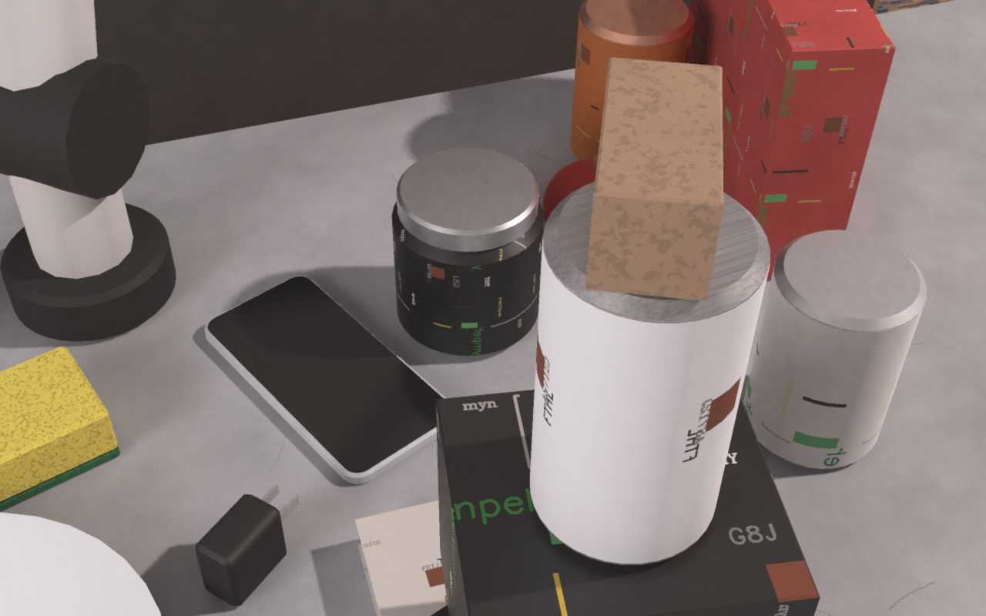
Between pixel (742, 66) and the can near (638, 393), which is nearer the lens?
The can near (638, 393).
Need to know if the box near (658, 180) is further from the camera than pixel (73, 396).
No.
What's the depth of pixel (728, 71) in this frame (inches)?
30.3 inches.
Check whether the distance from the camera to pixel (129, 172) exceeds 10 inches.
Yes.
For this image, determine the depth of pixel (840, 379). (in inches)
23.5 inches.
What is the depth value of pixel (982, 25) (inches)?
38.9 inches.
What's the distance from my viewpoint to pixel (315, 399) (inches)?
26.4 inches.
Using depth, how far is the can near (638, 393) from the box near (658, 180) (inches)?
2.7 inches.
